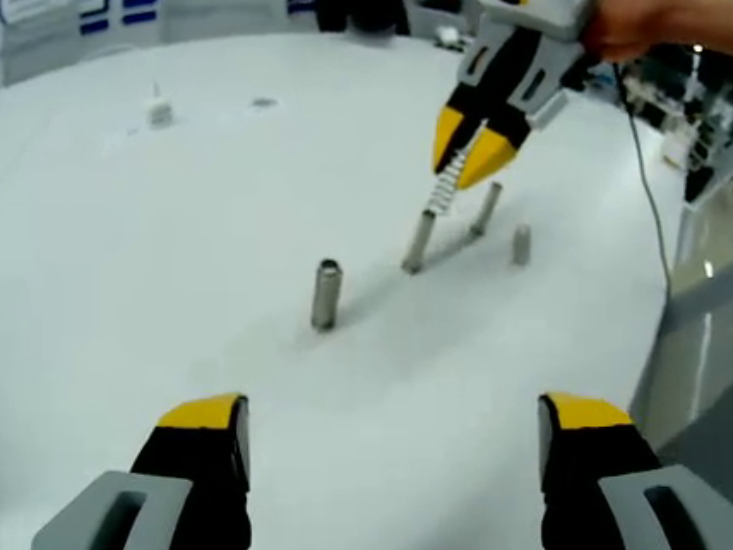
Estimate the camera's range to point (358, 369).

About 233 millimetres

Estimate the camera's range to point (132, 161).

About 345 millimetres

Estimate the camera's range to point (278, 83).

About 584 millimetres

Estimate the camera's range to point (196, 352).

About 217 millimetres

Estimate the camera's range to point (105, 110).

About 427 millimetres

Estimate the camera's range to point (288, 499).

About 167 millimetres

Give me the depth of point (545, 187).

About 463 millimetres

